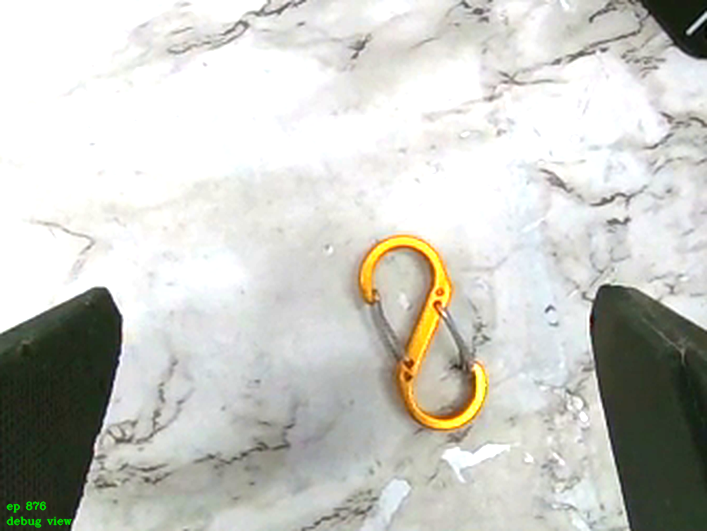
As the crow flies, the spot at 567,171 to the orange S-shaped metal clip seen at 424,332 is 5.9 centimetres.
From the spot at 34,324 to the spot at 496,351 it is 12.7 centimetres.
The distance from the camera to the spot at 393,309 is 21.4 centimetres.
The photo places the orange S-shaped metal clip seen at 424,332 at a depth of 21.0 centimetres.
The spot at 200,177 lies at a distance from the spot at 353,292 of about 4.8 centimetres.
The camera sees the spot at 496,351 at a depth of 21.8 centimetres.
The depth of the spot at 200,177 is 20.8 centimetres.
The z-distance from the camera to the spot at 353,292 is 21.3 centimetres.
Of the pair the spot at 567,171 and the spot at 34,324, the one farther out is the spot at 567,171.
